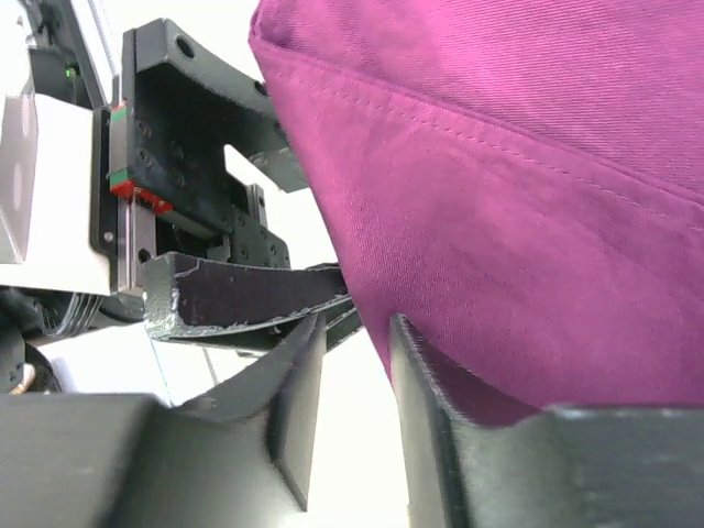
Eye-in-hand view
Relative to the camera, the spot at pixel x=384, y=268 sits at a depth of 143 millimeters.
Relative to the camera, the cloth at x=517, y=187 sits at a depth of 120 millimeters.
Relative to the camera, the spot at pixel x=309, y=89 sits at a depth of 128 millimeters.
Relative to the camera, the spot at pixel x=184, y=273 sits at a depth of 117 millimeters.
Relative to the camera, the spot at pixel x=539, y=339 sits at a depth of 130 millimeters.
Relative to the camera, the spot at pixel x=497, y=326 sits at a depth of 136 millimeters.
